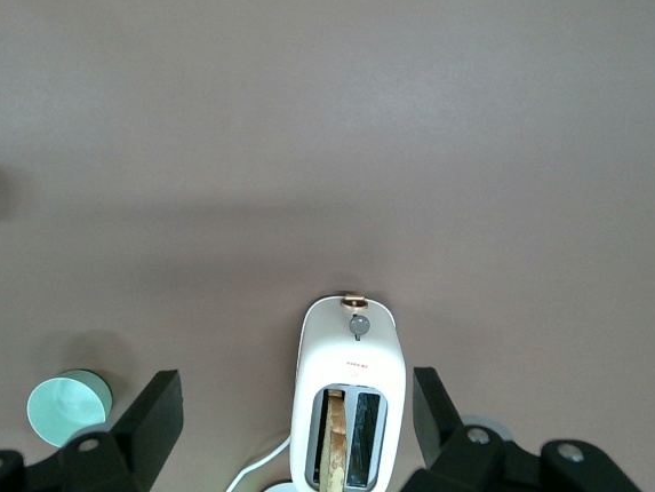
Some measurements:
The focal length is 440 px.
- the toaster at column 348, row 385 approach depth from fingertips: 33.8 cm.
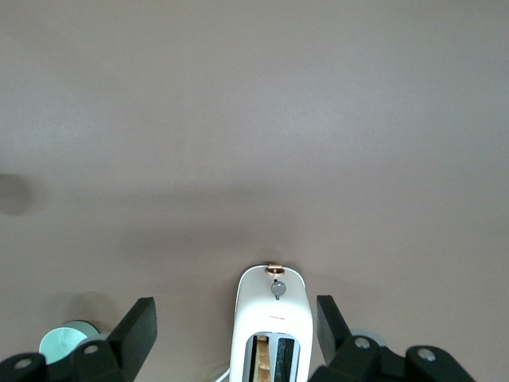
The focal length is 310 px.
- the toaster at column 272, row 319 approach depth from fingertips: 30.5 cm.
